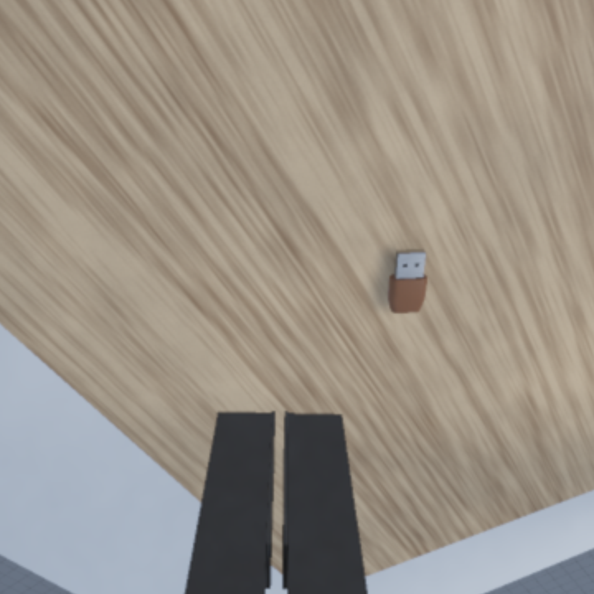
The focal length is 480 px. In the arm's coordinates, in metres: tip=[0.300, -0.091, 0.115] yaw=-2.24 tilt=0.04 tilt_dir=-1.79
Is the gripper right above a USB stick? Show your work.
USB stick: at (408, 282)
Spot straight below the gripper: (274, 238)
Gap right in the image ≈ 0.059 m
Gap up in the image ≈ -0.017 m
Image right, in the arm's axes = (cos(yaw), sin(yaw)) = (cos(-2.24), sin(-2.24)) = (-0.620, -0.784)
Image up, in the arm's axes = (-sin(yaw), cos(yaw)) = (0.784, -0.620)
Move = gap right × image right + gap up × image up = 0.059 × (-0.620, -0.784) + (-0.017) × (0.784, -0.620) = (-0.050, -0.036) m
New position = tip + move = (0.300, -0.091) + (-0.050, -0.036) = (0.250, -0.127) m
Length of the move = √((-0.050)² + (-0.036)²) = 0.062 m
Lined up (within 0.02 m)? 0.062 ≥ 0.02, so no
